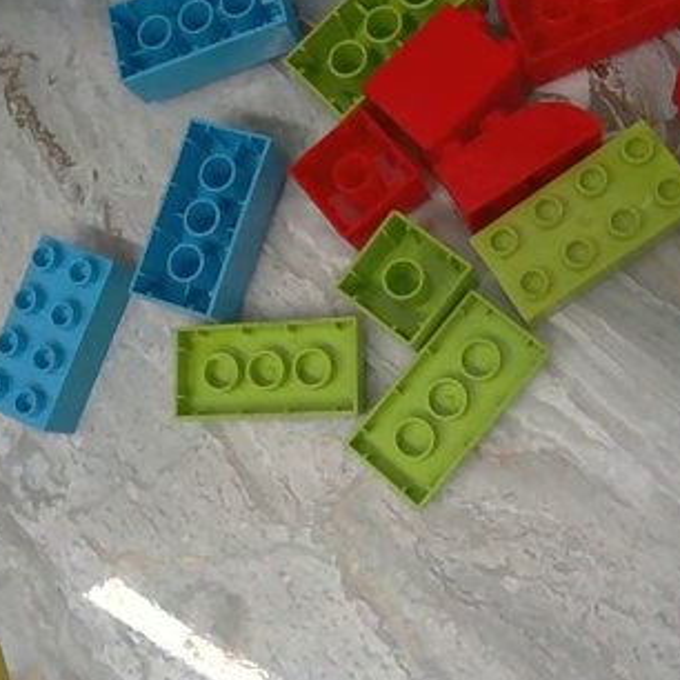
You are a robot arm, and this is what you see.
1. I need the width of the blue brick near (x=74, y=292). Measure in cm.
3.6 centimeters
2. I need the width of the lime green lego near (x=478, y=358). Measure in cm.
3.1 centimeters
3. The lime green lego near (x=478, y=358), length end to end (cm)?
6.4 centimeters
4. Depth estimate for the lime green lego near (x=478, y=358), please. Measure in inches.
10.7 inches
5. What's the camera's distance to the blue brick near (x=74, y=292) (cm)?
30.1 centimeters
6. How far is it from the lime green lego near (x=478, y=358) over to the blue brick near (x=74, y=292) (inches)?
5.5 inches
